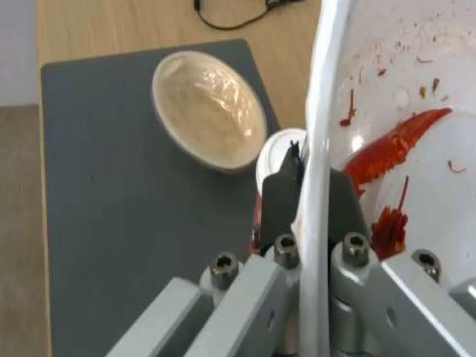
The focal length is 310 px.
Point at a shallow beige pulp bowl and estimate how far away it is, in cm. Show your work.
Location: (208, 110)
Edges: (176, 142), (241, 77)
Size in the image = √((241 - 176)² + (142 - 77)²) = 92 px
True size ≈ 15.1 cm
Distance = focal length × true size / size in the image = 310 × 15.1 / 92 = 50.9 cm
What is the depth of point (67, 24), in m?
0.625
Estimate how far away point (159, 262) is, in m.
0.457
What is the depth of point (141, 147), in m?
0.535
